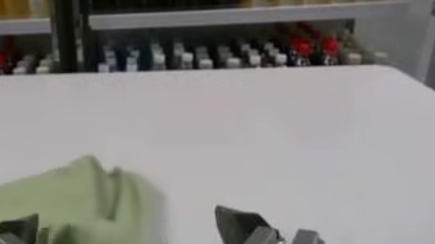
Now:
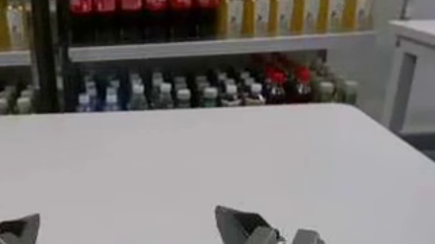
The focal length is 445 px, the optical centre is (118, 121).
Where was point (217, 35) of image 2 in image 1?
[242, 3]
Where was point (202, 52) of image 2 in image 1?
[225, 20]
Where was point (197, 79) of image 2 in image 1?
[219, 49]
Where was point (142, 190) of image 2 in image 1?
[176, 144]
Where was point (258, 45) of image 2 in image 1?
[284, 14]
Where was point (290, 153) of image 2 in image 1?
[330, 111]
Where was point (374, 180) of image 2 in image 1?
[424, 138]
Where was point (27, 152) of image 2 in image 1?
[54, 108]
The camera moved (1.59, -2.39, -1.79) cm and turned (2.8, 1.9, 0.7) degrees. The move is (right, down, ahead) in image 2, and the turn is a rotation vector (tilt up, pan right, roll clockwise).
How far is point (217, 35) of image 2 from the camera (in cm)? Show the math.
In image 1: (242, 3)
Lens distortion: small
Without the rotation = (242, 3) rotated by (-2.8, -1.9, -0.7) degrees = (224, 26)
Disparity in y = 26 − 35 = -9 px, too small to triangulate
Depth ≈ 131.1 cm
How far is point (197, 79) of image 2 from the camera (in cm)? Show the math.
In image 1: (219, 49)
Lens distortion: small
Without the rotation = (219, 49) rotated by (-2.8, -1.9, -0.7) degrees = (202, 70)
Disparity in y = 70 − 79 = -9 px, too small to triangulate
Depth ≈ 145.4 cm
